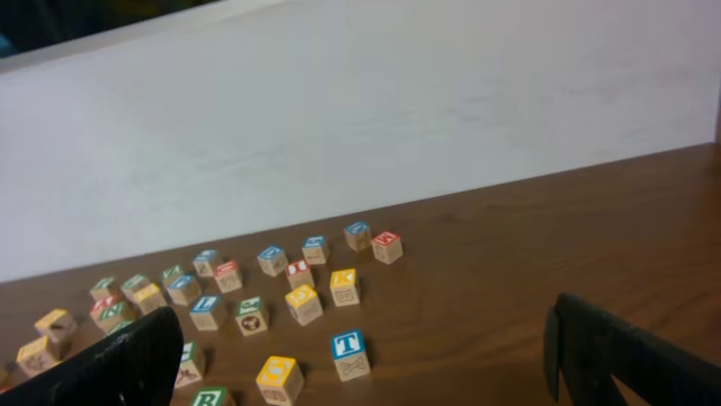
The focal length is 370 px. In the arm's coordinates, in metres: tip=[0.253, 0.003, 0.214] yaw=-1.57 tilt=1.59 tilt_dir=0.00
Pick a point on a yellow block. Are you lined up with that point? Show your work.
Yellow block: pixel (278, 365)
Spot straight below the gripper: below the picture
Gap right in the picture ≈ -0.119 m
Gap up in the picture ≈ 0.179 m
Picture right, in the arm's axes = (cos(yaw), sin(yaw)) = (cos(-1.57), sin(-1.57)) = (0.001, -1.000)
Picture up, in the arm's axes = (-sin(yaw), cos(yaw)) = (1.000, 0.001)
Move = gap right * picture right + gap up * picture up = -0.119 * (0.001, -1.000) + 0.179 * (1.000, 0.001) = (0.179, 0.119) m
Goal = tip + move = (0.253, 0.003) + (0.179, 0.119) = (0.432, 0.122) m
Distance to move = sqrt(0.179^2 + 0.119^2) = 0.215 m
Lined up (within 0.02 m)? 0.215 >= 0.02, so no
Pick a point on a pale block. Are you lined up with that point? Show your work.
Pale block: pixel (386, 244)
Spot straight below the gripper: below the picture
Gap right in the picture ≈ -0.004 m
Gap up in the picture ≈ 0.353 m
Picture right, in the arm's axes = (cos(yaw), sin(yaw)) = (cos(-1.57), sin(-1.57)) = (0.001, -1.000)
Picture up, in the arm's axes = (-sin(yaw), cos(yaw)) = (1.000, 0.001)
Move = gap right * picture right + gap up * picture up = -0.004 * (0.001, -1.000) + 0.353 * (1.000, 0.001) = (0.353, 0.004) m
Goal = tip + move = (0.253, 0.003) + (0.353, 0.004) = (0.606, 0.007) m
Distance to move = sqrt(0.353^2 + 0.004^2) = 0.353 m
Lined up (within 0.02 m)? 0.353 >= 0.02, so no
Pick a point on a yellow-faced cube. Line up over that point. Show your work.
Yellow-faced cube: pixel (301, 299)
Spot straight below the gripper: below the picture
Gap right in the picture ≈ -0.110 m
Gap up in the picture ≈ 0.269 m
Picture right, in the arm's axes = (cos(yaw), sin(yaw)) = (cos(-1.57), sin(-1.57)) = (0.001, -1.000)
Picture up, in the arm's axes = (-sin(yaw), cos(yaw)) = (1.000, 0.001)
Move = gap right * picture right + gap up * picture up = -0.110 * (0.001, -1.000) + 0.269 * (1.000, 0.001) = (0.269, 0.110) m
Goal = tip + move = (0.253, 0.003) + (0.269, 0.110) = (0.522, 0.113) m
Distance to move = sqrt(0.269^2 + 0.110^2) = 0.291 m
Lined up already (within 0.02 m)? 0.291 >= 0.02, so no
